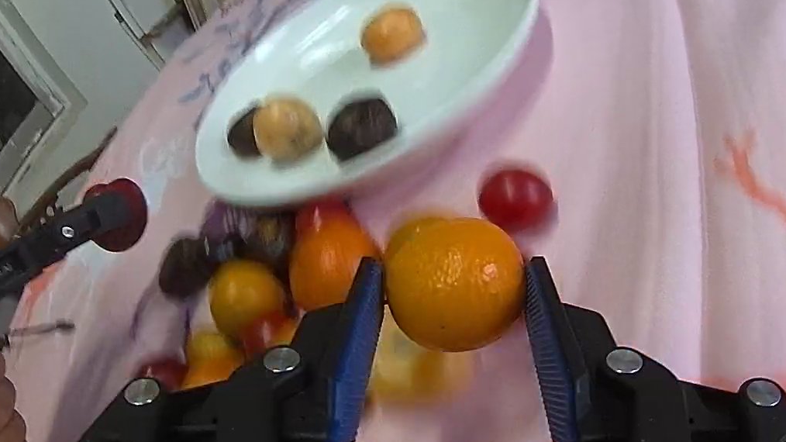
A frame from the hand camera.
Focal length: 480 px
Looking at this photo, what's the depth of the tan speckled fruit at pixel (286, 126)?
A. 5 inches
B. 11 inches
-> B.
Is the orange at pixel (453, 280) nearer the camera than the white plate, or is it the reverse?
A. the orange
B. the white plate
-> A.
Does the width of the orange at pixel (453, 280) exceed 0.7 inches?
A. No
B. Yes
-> B.
